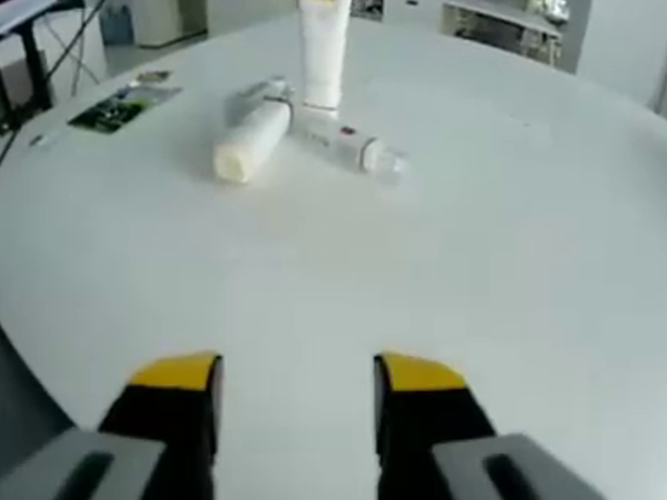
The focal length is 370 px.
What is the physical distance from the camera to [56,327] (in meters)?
0.202

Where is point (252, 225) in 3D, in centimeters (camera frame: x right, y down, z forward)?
(-6.7, -2.0, 29.6)

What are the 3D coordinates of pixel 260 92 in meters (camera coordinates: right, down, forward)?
(-0.092, -0.202, 0.429)

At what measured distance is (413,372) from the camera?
10.4cm

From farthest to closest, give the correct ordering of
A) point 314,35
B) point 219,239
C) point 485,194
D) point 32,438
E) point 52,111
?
point 52,111 > point 485,194 > point 314,35 > point 219,239 > point 32,438

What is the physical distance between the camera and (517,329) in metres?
0.241

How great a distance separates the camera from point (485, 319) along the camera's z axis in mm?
247

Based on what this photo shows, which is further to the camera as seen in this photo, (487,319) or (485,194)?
(485,194)

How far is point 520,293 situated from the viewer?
0.264 meters

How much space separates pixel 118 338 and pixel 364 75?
553 millimetres

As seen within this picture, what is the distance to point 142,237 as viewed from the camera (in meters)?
0.274

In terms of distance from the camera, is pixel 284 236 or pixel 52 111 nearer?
pixel 284 236

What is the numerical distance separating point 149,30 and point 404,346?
3985 mm

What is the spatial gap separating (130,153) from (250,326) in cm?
27.3

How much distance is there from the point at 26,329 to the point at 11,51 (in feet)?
6.874

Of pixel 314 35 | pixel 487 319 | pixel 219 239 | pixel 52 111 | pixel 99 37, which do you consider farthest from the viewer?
pixel 99 37

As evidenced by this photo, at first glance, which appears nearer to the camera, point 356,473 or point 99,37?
point 356,473

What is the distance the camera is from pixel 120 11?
2.843 m

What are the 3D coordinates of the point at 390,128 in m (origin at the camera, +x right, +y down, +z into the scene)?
(0.074, -0.150, 0.435)

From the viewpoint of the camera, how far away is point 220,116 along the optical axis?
43.3 cm

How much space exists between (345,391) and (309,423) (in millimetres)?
29

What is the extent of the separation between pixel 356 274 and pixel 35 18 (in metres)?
0.635

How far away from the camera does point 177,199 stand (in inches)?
12.24
